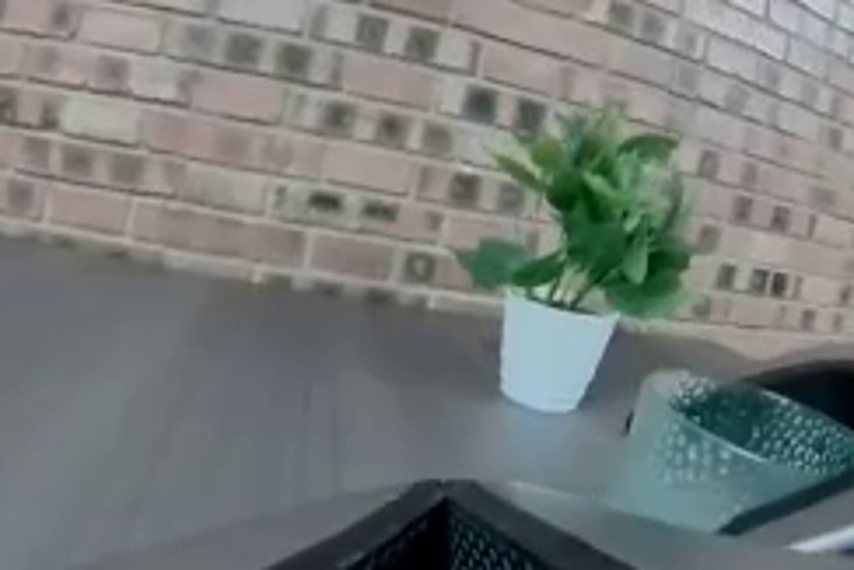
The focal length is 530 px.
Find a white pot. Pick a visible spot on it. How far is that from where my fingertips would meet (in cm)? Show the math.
Where the fingertips would meet: at (486, 454), depth: about 11.0 cm
White pot: at (551, 354), depth: about 44.4 cm
Ahead = object depth - fingertip depth = 44.4 - 11.0 = 33.4 cm
Right of the fingertips: about 7.9 cm
Down from the fingertips: about 7.1 cm
Total distance = sqrt(ahead^2 + right^2 + down^2) = sqrt(33.4^2 + 7.9^2 + 7.1^2) = 35.0 cm
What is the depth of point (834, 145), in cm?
88.6
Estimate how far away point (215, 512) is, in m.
0.237
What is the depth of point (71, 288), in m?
0.474
